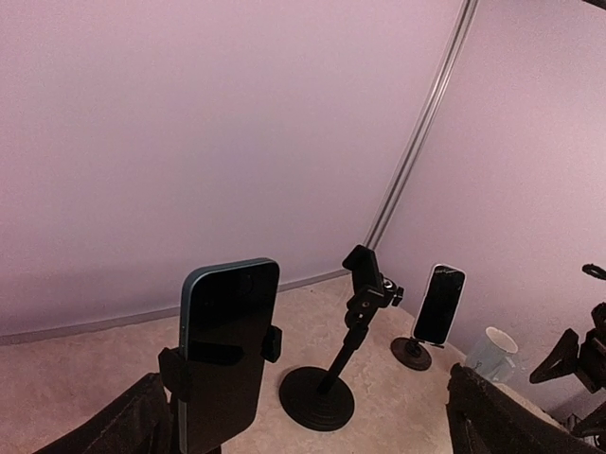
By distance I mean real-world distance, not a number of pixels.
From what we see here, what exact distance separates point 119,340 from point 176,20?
41.7 centimetres

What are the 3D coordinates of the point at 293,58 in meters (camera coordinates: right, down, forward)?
(-0.016, -0.250, 0.450)

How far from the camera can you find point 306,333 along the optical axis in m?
0.580

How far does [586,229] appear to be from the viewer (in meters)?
0.553

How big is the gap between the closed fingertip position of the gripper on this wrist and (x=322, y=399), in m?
0.381

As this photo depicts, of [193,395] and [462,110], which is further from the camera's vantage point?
[462,110]

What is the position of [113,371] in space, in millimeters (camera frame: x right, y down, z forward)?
(-241, 181, 349)

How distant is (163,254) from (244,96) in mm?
257

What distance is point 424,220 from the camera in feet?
2.707

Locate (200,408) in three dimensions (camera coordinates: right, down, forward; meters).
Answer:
(-0.064, 0.112, 0.180)

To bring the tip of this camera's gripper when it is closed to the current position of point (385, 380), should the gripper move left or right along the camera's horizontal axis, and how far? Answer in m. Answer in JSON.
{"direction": "right", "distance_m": 0.140}

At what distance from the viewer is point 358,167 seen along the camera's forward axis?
713 mm

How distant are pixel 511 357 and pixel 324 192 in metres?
0.503

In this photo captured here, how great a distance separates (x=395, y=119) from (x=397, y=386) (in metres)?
0.561

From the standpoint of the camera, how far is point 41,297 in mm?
343

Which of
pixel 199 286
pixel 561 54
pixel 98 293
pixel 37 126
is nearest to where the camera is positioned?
pixel 199 286

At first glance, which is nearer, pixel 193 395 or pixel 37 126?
pixel 193 395

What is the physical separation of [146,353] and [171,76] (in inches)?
14.14

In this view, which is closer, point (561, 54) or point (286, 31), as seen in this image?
point (286, 31)

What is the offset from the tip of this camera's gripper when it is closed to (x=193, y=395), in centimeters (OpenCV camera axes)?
(-6.6, 4.8, 7.9)

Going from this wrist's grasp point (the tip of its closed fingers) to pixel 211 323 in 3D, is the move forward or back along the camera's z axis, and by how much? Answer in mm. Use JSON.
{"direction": "forward", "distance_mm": 79}

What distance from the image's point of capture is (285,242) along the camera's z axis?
26.17 inches

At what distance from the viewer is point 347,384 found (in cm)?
49.2

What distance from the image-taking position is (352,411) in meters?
0.427

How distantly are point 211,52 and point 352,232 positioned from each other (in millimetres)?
583

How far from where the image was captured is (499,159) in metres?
0.685

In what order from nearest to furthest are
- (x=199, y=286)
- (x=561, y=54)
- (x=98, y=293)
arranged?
(x=199, y=286) < (x=98, y=293) < (x=561, y=54)
